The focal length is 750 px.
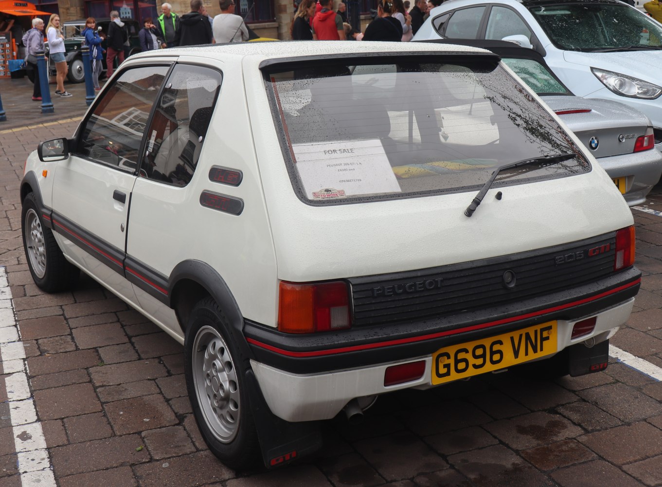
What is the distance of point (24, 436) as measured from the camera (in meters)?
3.38

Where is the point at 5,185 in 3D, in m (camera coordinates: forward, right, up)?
(8.82, -3.82, 0.67)

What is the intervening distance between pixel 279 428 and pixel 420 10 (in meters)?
14.5

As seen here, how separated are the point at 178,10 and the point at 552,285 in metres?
25.1

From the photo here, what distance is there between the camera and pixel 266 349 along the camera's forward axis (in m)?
2.61

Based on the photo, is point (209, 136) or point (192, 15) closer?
point (209, 136)

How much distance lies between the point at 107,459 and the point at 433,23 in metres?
7.74

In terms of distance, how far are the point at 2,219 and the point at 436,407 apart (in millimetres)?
5440

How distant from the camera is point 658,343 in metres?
4.17

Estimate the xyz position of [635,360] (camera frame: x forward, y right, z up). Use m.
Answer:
(3.97, 1.61, -0.62)

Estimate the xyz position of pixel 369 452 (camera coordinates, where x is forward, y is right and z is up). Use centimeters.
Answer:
(319, 16, -88)

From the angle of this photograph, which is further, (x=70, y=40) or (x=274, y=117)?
(x=70, y=40)

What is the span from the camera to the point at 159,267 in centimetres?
337

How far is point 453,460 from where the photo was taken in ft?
10.1

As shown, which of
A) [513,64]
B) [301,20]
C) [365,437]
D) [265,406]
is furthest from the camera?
[301,20]

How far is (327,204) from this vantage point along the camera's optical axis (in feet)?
8.73

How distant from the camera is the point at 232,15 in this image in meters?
12.3

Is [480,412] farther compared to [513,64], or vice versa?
[513,64]

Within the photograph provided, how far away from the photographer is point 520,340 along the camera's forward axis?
9.50 feet

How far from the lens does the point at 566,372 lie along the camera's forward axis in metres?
3.60

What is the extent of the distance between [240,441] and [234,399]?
17 centimetres

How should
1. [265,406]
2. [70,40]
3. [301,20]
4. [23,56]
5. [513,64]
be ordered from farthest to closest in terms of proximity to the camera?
[23,56] → [70,40] → [301,20] → [513,64] → [265,406]

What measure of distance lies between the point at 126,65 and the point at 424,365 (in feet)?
8.18
